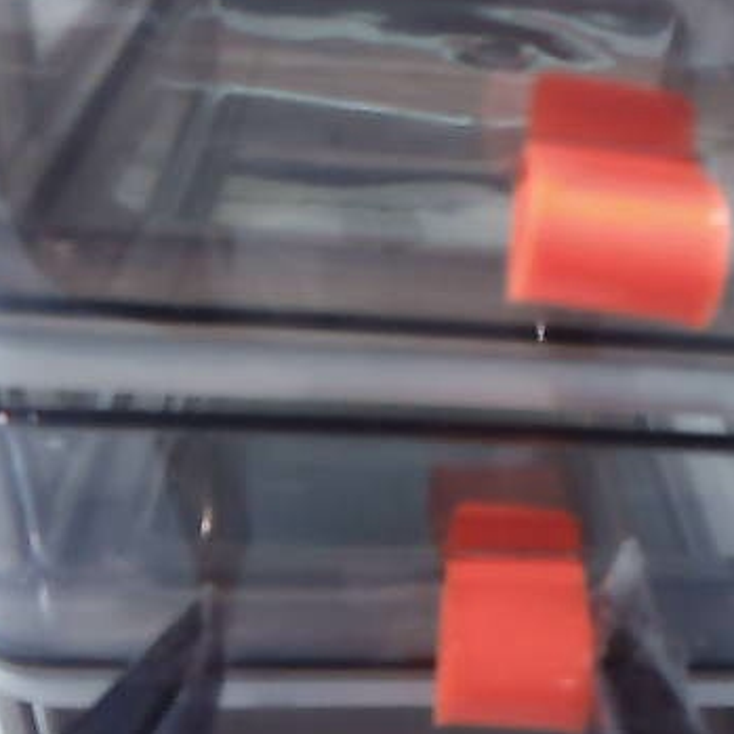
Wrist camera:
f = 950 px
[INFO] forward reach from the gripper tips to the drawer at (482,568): 15 mm.
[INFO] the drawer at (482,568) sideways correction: Right 7 mm.
